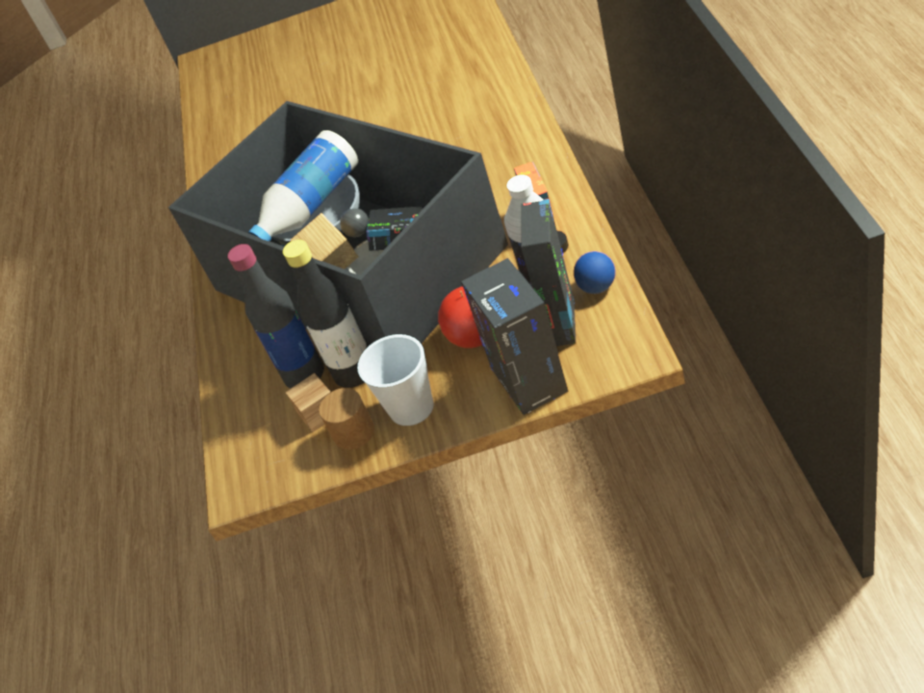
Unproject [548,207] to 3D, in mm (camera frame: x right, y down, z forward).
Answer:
(106, -171, 1375)

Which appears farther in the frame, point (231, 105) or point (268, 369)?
point (231, 105)

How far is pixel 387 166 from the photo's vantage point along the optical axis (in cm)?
166.2

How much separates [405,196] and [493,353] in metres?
0.403

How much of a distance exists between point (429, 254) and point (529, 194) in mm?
159

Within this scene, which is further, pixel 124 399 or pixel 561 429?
pixel 124 399

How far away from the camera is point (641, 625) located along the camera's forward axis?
186.6 cm

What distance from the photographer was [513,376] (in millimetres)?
1350

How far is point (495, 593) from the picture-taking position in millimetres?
1976

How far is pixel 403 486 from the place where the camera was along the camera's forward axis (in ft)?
7.174

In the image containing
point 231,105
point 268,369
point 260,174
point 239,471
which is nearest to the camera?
point 239,471

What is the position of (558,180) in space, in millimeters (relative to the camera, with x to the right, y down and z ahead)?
(146, -251, 1694)

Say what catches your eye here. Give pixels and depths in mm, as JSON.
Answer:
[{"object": "bottle", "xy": [326, 317], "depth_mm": 1412}]

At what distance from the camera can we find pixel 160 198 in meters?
3.067

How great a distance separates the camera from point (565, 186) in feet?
5.517

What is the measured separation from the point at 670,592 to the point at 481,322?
771mm

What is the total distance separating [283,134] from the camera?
5.650ft

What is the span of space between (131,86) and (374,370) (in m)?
2.452
